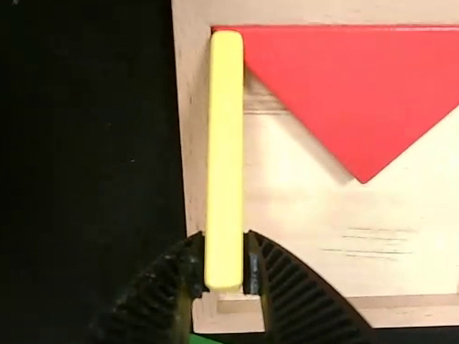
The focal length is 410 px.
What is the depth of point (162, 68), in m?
0.127
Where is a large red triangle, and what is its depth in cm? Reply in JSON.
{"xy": [378, 86], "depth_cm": 12.8}
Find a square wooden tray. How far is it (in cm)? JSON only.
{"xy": [332, 4], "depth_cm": 11.9}
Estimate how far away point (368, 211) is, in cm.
15.3
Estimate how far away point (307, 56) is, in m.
0.123
